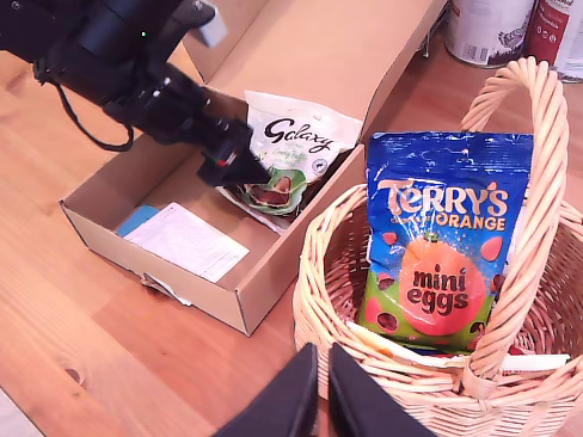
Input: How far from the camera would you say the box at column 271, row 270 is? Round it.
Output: ~0.45 m
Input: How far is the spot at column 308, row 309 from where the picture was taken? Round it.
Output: ~0.34 m
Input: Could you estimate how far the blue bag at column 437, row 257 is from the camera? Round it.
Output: ~0.34 m
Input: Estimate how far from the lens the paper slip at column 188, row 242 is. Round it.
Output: ~0.53 m
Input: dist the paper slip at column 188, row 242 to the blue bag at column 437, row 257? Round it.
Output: ~0.27 m
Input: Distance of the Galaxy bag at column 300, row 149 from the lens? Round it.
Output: ~0.52 m
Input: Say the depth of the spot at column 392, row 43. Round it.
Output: ~0.55 m
